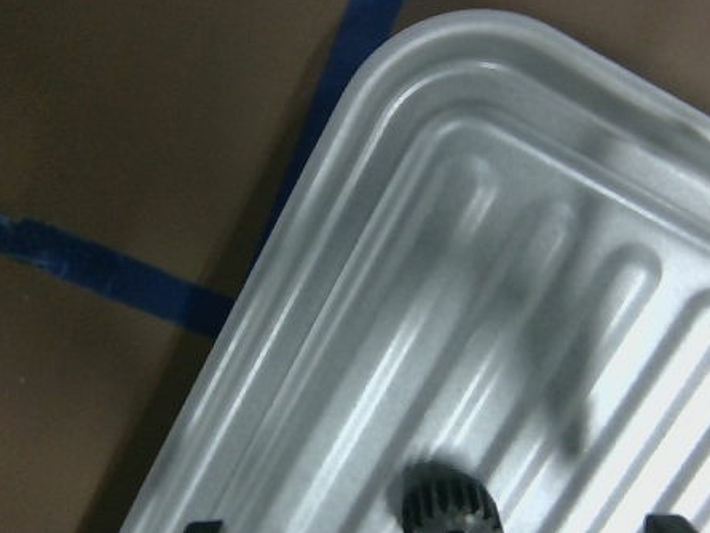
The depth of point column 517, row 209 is 15.1 centimetres.
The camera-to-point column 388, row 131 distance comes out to 14.6 centimetres.
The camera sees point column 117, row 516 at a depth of 16.9 centimetres.
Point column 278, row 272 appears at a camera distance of 14.7 centimetres.
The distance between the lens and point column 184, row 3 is 14.6 centimetres.
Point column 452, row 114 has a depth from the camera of 14.7 centimetres.
